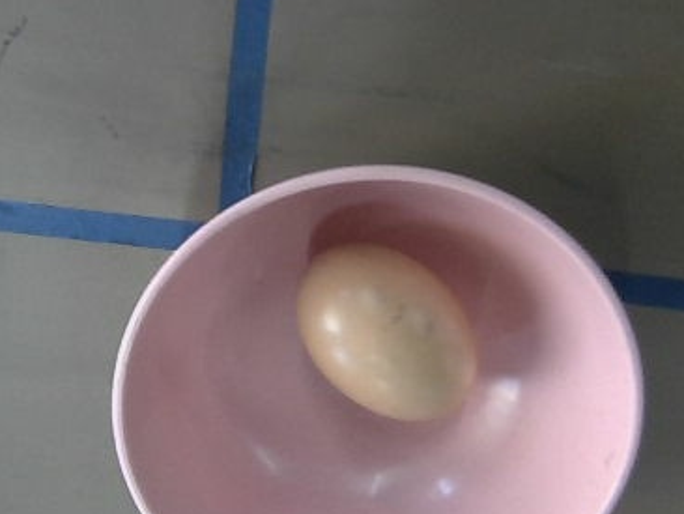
How far does the egg at [387, 329] lie from the point of view of this shot? (Unit: meters) -> 0.241
What is the depth value of point [129, 397]? (Unit: meters) -> 0.222
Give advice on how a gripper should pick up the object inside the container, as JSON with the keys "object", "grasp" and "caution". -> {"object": "light brown egg", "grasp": "reach in from above and close gently on opposite sides across its narrower width", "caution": "use light force because it may be fragile, and avoid hitting the bowl's rim"}
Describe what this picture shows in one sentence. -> A light brown egg-shaped object sits inside a shiny pink bowl on a grey surface marked with strips of blue tape.
For this image, is point [66, 270] less than 0.2 m away from the camera? -> nope
How far back from the lens is point [49, 460]? (Unit: meters) -> 0.291
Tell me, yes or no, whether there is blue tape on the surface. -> Yes, there are blue strips.
